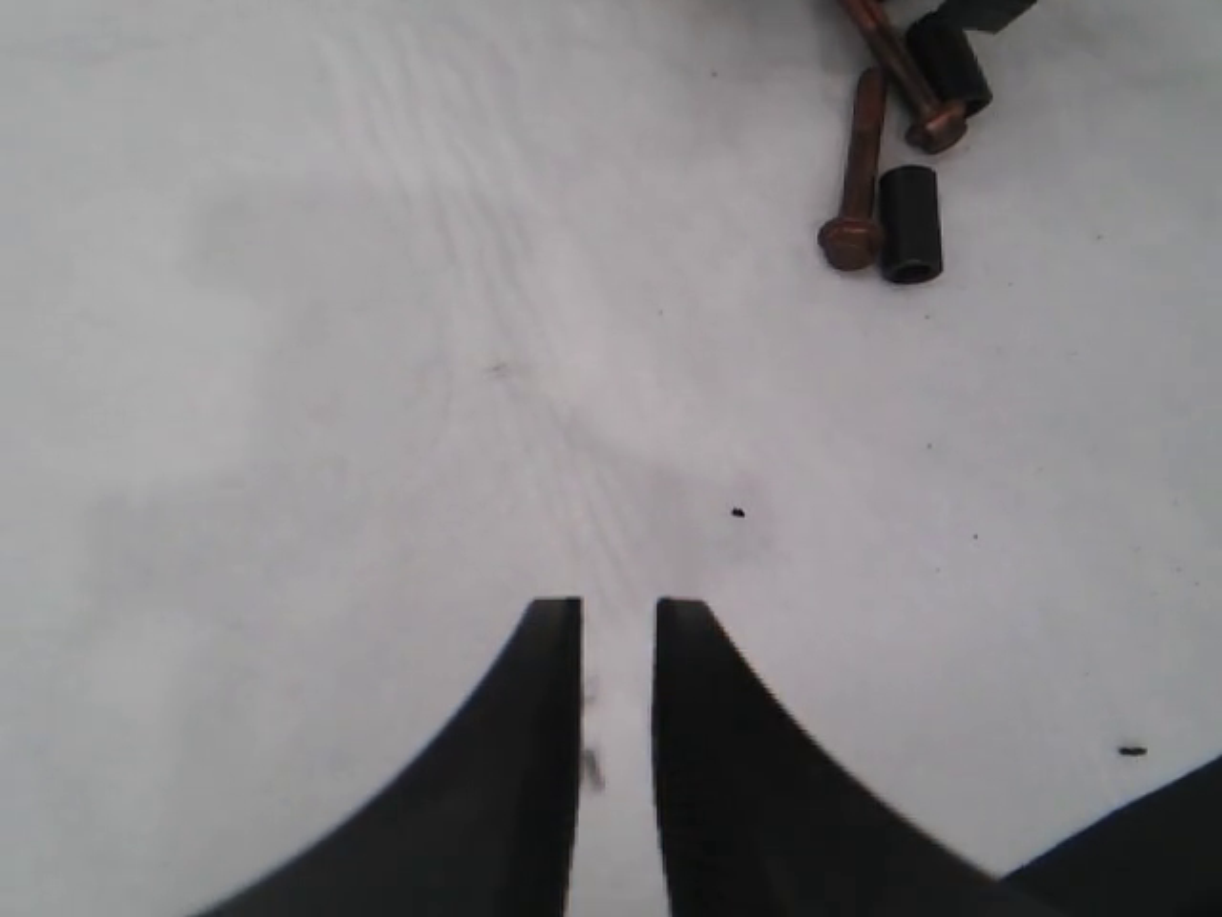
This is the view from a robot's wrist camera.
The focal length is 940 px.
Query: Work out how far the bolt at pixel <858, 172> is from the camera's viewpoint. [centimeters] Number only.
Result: 31.6
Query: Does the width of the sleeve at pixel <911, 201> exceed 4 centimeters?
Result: No.
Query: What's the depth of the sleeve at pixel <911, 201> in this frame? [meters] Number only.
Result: 0.307
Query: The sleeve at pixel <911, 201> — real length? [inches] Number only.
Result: 1.5
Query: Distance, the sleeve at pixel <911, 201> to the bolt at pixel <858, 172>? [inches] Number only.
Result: 0.8
